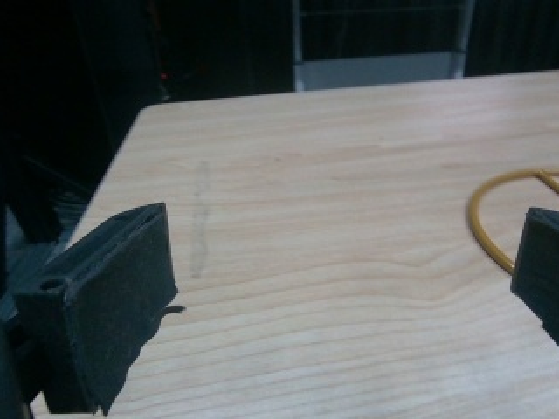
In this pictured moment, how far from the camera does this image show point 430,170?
29.5cm

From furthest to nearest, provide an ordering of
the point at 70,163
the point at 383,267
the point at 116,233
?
the point at 70,163 > the point at 383,267 > the point at 116,233

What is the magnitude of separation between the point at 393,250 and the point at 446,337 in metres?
0.06

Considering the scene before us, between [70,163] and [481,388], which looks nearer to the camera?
[481,388]

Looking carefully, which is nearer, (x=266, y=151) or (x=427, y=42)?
(x=266, y=151)

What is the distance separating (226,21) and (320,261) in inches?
60.77

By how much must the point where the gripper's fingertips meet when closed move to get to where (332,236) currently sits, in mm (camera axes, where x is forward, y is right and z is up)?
(118, 15, -9)

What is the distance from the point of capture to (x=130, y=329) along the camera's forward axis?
0.08 metres

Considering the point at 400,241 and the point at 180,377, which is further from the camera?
the point at 400,241

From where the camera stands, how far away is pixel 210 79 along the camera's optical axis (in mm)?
1767

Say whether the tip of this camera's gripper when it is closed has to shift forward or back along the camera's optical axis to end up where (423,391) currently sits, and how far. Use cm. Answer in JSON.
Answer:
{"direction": "forward", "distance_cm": 2.9}

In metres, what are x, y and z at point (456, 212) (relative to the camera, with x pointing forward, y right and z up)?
(0.242, 0.117, -0.002)

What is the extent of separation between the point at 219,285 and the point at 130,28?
1.22 metres

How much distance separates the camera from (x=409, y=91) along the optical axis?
1.574 feet

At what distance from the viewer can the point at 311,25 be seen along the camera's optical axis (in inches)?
70.35

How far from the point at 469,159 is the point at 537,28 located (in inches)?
96.78

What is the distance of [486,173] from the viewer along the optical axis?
0.928ft

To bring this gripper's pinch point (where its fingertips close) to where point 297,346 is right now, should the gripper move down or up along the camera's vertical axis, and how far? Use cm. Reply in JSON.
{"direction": "down", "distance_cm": 5.2}

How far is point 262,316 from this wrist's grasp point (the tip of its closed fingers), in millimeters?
85

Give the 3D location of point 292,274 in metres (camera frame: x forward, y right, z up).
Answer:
(0.205, 0.007, -0.035)

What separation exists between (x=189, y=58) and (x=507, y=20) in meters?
1.77

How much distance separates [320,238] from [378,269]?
0.139 ft

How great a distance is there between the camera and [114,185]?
30.9 centimetres

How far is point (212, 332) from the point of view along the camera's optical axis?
0.18 metres

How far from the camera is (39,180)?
4.048 ft

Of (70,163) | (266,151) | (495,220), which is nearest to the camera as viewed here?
(495,220)

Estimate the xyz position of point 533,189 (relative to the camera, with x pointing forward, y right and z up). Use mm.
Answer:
(257, 182, 14)
